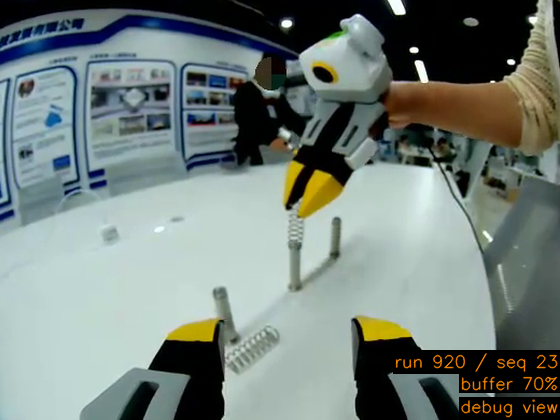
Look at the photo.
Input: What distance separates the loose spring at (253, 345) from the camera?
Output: 0.166 meters
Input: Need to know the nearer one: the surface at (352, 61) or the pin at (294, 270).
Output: the surface at (352, 61)
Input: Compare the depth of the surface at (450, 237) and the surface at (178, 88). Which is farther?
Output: the surface at (178, 88)
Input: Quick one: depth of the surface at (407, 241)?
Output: 0.350 meters
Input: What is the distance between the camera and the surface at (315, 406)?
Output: 0.114 meters
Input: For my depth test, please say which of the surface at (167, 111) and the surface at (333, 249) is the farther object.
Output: the surface at (167, 111)
